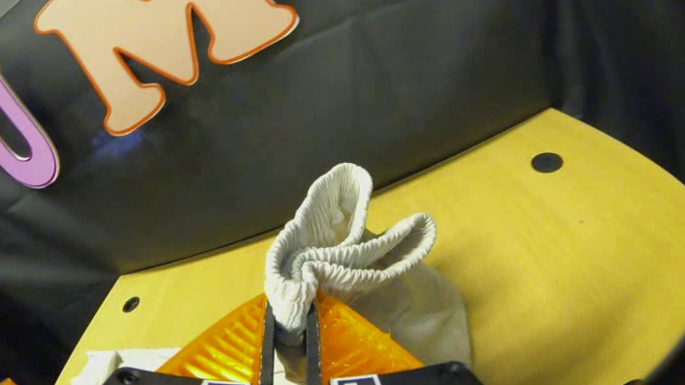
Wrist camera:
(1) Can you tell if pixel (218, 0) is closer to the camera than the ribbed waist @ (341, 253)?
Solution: no
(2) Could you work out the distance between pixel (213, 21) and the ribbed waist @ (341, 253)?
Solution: approximately 42.9 centimeters
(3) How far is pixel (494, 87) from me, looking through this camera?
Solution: approximately 52.7 centimeters
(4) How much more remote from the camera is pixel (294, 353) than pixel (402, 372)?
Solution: approximately 3.7 centimeters
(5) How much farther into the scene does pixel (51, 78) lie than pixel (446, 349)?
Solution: approximately 10.4 centimeters
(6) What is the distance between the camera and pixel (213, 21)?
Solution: approximately 36.6 centimeters
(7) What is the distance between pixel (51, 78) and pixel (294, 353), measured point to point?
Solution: approximately 60.0 centimeters
